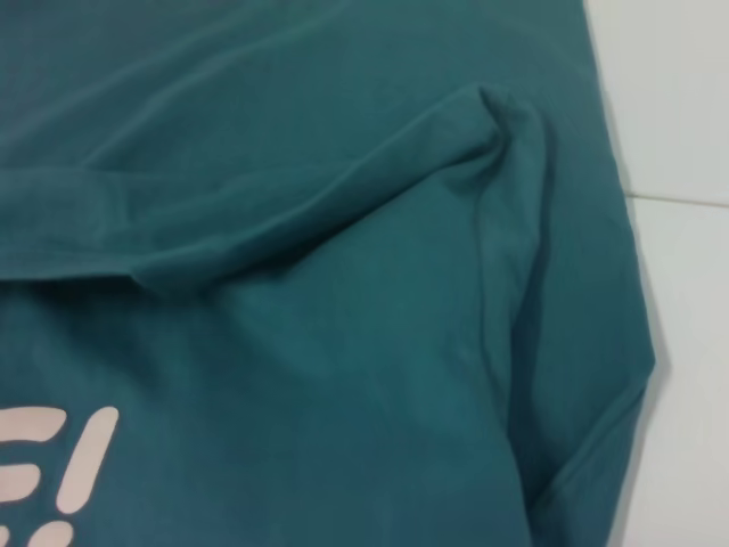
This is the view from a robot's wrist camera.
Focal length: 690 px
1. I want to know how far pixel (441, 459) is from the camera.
~21.8cm
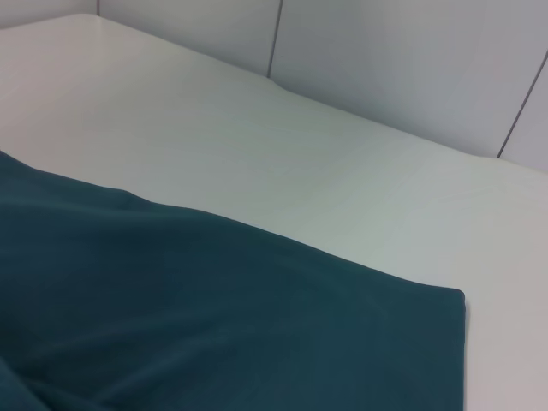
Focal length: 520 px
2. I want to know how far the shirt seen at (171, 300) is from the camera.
~42.6cm
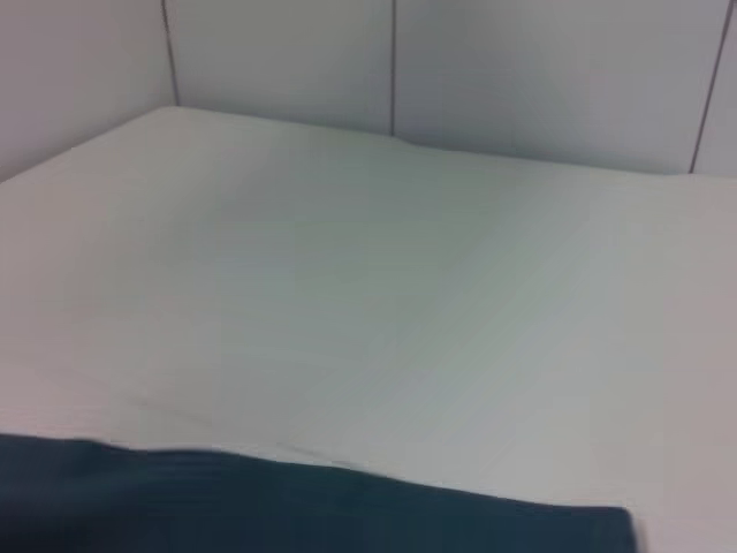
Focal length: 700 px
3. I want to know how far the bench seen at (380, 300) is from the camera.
~63.2cm
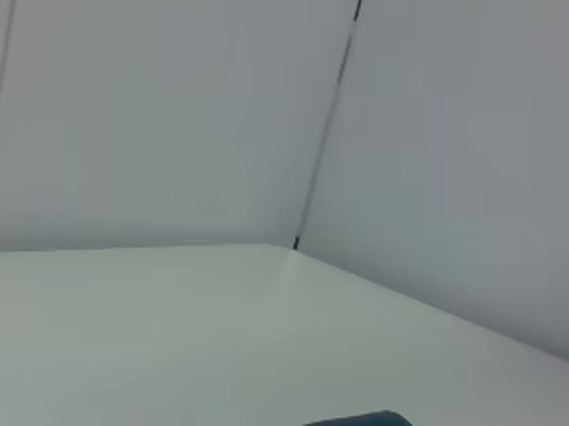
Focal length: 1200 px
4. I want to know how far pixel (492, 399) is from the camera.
~86.9cm
